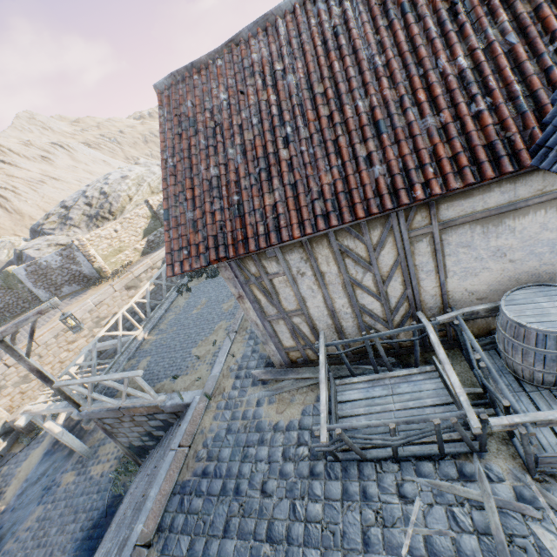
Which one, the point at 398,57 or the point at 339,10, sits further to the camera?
the point at 339,10

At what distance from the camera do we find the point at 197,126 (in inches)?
213

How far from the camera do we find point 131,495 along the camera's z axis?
24.1ft

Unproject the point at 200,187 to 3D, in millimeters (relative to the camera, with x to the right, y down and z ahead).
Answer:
(-1416, -1653, 5062)

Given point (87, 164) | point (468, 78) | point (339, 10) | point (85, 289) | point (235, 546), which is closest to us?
point (468, 78)

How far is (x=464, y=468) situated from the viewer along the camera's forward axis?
356cm

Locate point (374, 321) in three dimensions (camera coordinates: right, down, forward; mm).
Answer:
(1714, 768, 4965)

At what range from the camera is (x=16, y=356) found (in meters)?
6.74

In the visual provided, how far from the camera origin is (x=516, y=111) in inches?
130

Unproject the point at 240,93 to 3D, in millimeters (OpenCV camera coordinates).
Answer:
(-686, -3351, 5047)

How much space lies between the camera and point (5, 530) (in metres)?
9.59

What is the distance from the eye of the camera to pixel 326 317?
5094 mm

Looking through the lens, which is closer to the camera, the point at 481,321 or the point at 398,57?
the point at 398,57

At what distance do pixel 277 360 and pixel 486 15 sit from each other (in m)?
6.35

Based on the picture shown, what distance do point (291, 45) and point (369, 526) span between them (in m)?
7.24

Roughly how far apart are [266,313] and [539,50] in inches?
202

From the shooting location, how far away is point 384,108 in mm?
3967

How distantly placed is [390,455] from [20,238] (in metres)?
36.1

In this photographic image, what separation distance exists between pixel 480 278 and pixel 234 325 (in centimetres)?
609

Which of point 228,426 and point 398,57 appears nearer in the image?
point 398,57

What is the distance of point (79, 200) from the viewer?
89.0 feet

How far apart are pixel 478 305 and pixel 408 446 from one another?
242 cm

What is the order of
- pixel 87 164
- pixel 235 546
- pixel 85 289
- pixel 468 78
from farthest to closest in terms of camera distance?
pixel 87 164, pixel 85 289, pixel 235 546, pixel 468 78
